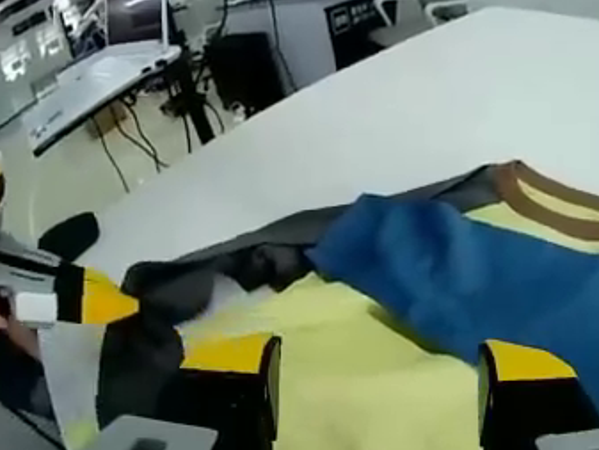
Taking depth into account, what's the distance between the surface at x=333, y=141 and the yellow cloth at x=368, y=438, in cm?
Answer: 32.8 centimeters.
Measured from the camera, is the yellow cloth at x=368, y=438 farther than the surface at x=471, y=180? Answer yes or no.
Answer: No.
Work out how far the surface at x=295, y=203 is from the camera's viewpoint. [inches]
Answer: 13.9 inches.
